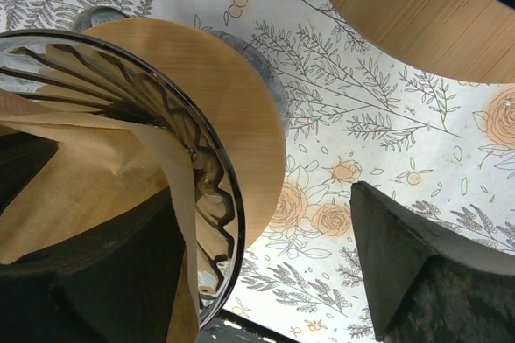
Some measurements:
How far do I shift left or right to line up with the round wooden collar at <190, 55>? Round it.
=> The left/right displacement of the round wooden collar at <190, 55> relative to the tool tip is 0.03 metres to the left.
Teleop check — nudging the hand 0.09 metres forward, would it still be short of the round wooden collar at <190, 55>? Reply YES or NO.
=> NO
